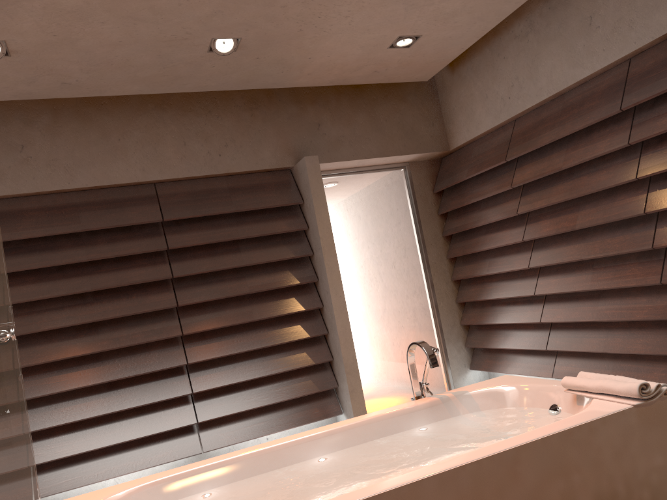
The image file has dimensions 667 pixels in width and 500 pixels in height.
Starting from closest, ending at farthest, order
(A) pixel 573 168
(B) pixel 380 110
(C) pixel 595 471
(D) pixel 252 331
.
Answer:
1. (C) pixel 595 471
2. (A) pixel 573 168
3. (D) pixel 252 331
4. (B) pixel 380 110

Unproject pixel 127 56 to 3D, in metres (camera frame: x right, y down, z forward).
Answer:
(-1.11, -1.05, 3.12)

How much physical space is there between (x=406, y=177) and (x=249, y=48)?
1991 millimetres

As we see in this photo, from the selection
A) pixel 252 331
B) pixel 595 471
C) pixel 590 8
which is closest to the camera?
pixel 595 471

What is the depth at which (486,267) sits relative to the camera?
174 inches

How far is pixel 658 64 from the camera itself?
296 cm

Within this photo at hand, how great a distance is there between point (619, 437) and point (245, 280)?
2.64 meters

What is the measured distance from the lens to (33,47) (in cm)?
284

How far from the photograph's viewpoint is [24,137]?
11.9ft

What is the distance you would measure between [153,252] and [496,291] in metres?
2.50

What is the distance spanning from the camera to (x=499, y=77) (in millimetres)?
4060

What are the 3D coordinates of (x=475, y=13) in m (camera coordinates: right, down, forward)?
(0.84, -1.40, 3.42)

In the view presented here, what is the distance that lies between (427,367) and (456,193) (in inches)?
94.0

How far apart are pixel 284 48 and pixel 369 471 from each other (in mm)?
2438

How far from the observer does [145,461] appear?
3560mm

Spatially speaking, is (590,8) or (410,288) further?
(410,288)

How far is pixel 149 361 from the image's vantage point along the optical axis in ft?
12.0

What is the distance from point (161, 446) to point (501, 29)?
3.56m

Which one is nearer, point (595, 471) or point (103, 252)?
point (595, 471)

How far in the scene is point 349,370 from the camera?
154 inches

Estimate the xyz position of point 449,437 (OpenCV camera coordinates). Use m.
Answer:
(0.44, 0.72, 2.21)

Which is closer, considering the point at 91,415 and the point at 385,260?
the point at 91,415

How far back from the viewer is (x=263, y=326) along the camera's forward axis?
3991mm
